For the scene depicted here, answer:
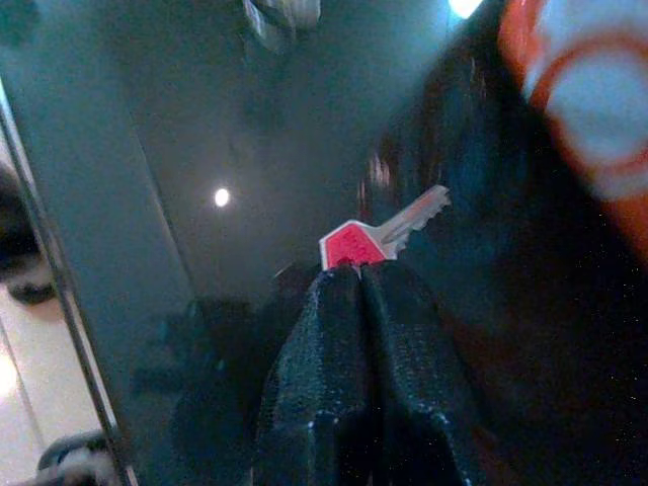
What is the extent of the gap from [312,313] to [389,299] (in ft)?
0.05

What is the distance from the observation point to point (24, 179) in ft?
0.49

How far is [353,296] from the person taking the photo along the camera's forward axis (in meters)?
0.08

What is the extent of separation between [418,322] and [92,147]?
0.485ft

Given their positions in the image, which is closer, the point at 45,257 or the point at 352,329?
the point at 352,329

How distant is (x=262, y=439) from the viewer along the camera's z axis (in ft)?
0.19

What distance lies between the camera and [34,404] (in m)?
0.71

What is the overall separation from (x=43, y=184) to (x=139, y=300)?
0.06m

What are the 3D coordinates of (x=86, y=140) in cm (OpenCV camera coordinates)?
(-9.3, -3.9, 16.0)

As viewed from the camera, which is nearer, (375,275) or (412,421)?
(412,421)

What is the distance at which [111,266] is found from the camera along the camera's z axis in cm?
15.0

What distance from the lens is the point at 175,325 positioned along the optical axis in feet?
0.49

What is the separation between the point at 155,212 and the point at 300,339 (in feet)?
0.36

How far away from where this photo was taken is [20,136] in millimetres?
154

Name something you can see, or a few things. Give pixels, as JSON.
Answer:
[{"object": "dark glass table", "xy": [152, 201]}]

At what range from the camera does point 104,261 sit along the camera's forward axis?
0.15 m

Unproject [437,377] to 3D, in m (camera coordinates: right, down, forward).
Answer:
(0.017, 0.021, 0.061)

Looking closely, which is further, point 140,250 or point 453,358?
point 140,250
